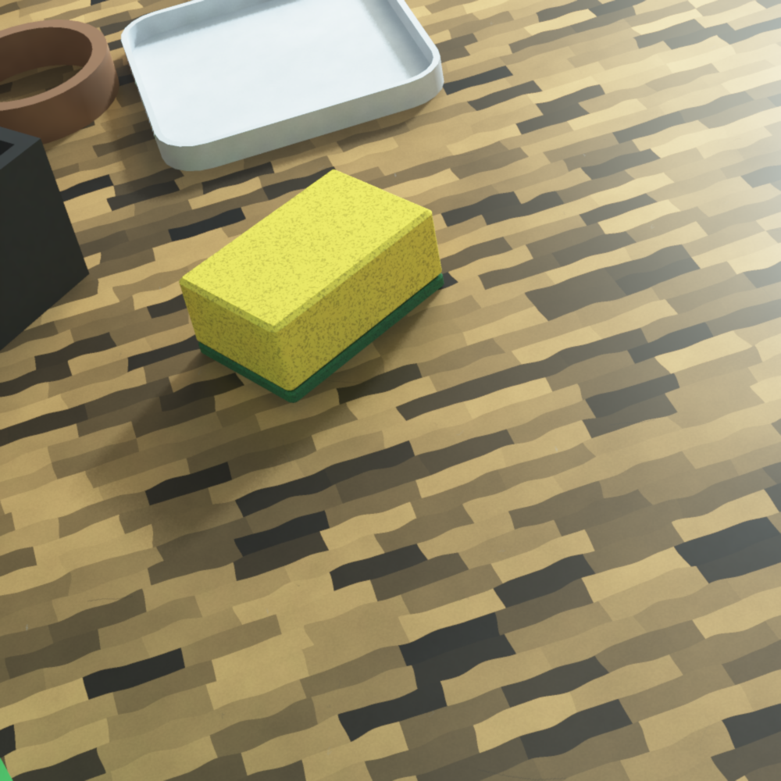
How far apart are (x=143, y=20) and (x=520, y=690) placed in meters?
0.508

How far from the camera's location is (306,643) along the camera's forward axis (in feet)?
1.807

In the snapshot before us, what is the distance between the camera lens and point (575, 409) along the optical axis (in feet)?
2.022

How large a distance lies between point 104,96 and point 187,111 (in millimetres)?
50

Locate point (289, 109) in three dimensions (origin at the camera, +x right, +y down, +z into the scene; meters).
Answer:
(-0.052, -0.144, 0.810)

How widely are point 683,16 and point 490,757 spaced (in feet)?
1.514

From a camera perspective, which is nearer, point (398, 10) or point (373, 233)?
point (373, 233)

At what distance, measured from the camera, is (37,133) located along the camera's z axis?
82.4cm

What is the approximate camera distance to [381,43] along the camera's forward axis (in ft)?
2.772

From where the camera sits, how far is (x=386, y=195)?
67.3cm

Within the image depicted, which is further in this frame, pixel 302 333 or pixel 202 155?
pixel 202 155

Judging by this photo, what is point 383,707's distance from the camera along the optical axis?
0.525m

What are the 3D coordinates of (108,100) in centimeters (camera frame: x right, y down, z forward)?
(-15.1, -15.5, 84.6)

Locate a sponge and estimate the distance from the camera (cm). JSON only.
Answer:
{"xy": [313, 283], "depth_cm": 63.5}

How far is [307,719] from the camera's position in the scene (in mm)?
526

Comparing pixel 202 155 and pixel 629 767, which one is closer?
pixel 629 767

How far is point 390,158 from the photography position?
0.767 metres

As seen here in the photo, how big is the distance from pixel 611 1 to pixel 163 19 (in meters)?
0.249
